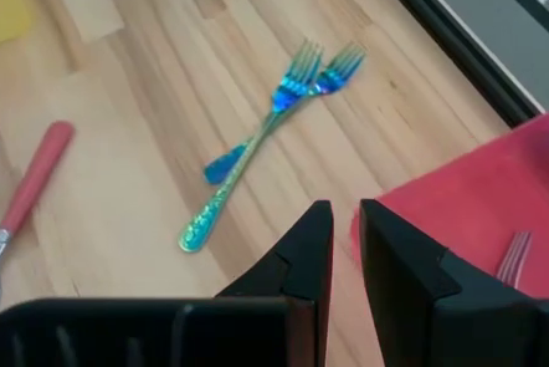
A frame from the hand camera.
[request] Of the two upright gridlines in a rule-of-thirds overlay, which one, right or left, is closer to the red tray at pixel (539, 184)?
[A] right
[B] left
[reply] A
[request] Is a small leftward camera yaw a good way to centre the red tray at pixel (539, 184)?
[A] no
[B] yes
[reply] A
